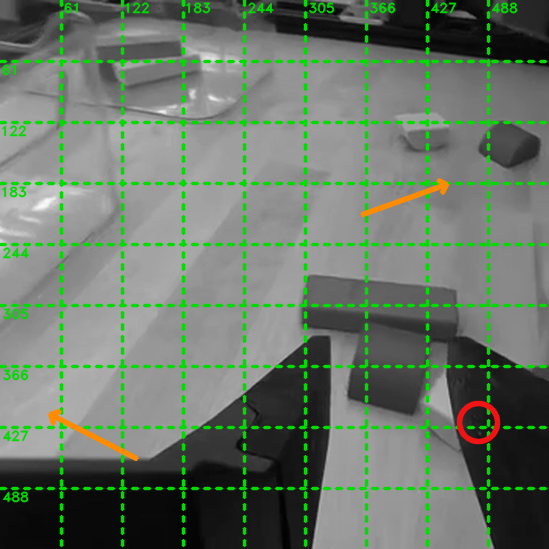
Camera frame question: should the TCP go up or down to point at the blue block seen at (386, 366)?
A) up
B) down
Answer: B
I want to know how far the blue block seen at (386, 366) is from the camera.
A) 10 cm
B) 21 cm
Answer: B
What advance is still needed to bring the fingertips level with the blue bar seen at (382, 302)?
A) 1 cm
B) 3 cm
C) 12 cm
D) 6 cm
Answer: C
